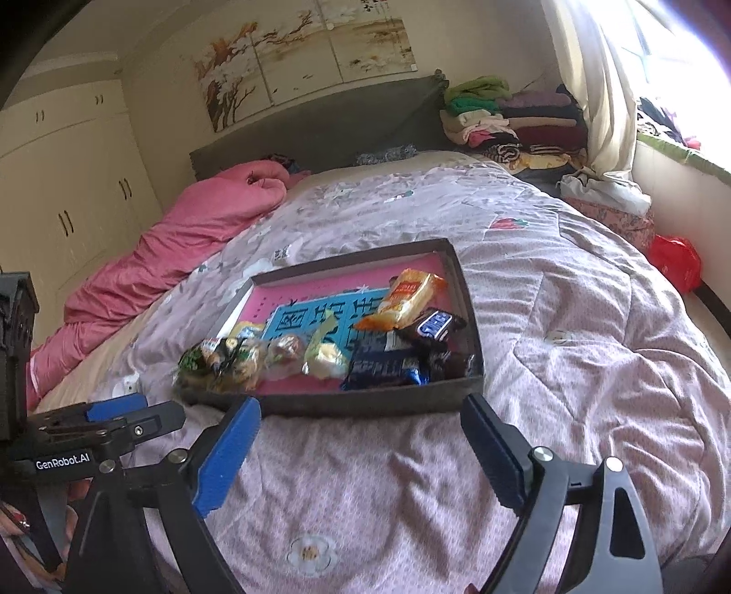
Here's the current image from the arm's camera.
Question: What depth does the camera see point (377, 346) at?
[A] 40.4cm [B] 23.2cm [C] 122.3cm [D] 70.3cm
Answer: [B]

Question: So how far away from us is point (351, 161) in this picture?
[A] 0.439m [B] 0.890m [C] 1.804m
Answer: [C]

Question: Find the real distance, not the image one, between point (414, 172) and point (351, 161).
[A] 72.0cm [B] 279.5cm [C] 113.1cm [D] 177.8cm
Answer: [C]

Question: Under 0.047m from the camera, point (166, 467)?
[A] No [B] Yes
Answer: [A]

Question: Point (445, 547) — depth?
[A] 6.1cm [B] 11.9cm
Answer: [B]

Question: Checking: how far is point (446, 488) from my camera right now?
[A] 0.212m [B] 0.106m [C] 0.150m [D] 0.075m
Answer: [C]

